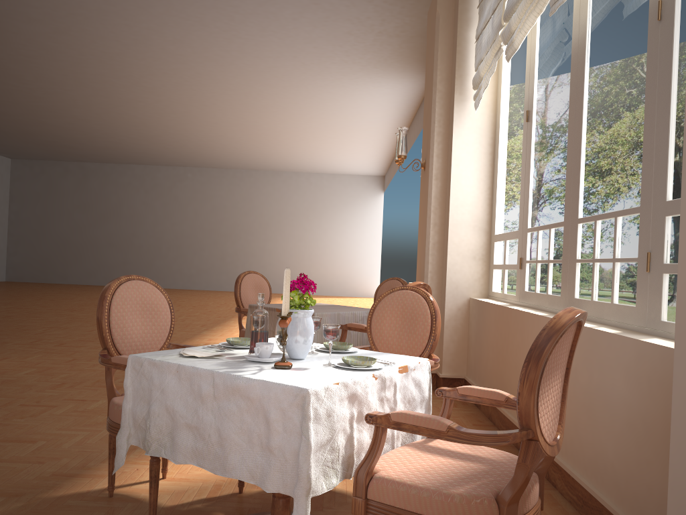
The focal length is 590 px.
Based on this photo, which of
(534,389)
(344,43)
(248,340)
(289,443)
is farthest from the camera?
(344,43)

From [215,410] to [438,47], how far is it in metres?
4.15

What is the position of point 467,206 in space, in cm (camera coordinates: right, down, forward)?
(102, -48, 488)

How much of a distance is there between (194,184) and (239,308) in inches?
599

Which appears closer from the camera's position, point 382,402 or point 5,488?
point 382,402

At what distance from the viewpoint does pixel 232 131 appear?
13.7 m

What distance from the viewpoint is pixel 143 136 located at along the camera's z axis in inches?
583

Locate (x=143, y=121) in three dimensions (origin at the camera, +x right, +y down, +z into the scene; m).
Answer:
(-4.40, -3.17, 13.12)

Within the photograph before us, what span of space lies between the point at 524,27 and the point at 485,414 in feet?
8.38

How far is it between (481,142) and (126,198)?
16760mm

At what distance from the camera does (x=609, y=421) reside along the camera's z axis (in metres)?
2.31

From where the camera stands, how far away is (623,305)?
8.37ft

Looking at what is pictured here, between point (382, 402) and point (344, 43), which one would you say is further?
point (344, 43)

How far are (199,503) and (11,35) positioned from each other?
8180 millimetres

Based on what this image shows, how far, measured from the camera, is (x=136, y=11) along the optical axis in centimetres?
725

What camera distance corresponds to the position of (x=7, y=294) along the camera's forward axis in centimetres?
1381

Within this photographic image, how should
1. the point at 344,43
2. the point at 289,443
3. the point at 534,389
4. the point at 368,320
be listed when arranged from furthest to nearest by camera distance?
the point at 344,43 → the point at 368,320 → the point at 289,443 → the point at 534,389

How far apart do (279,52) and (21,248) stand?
1477 centimetres

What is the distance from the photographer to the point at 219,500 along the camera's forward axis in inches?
98.9

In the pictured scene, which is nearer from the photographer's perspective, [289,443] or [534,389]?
[534,389]

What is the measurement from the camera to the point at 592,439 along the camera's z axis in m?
2.45

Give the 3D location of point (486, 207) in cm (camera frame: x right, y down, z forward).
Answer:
(117, -47, 487)

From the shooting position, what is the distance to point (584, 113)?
3.09 metres
